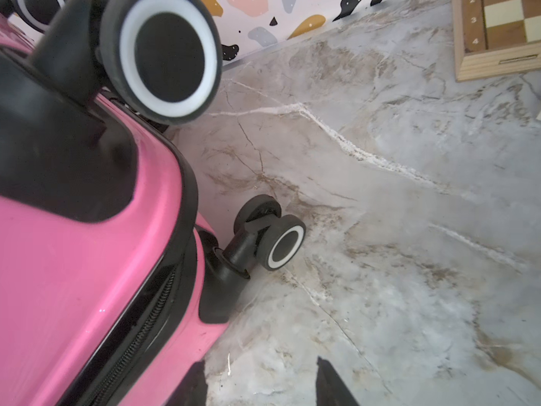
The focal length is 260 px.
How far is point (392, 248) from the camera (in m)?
0.230
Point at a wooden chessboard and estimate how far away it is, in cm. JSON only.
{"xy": [511, 35], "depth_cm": 22.1}
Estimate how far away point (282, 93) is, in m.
0.346
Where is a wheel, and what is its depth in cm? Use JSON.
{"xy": [279, 244], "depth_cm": 23.1}
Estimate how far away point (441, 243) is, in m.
0.216
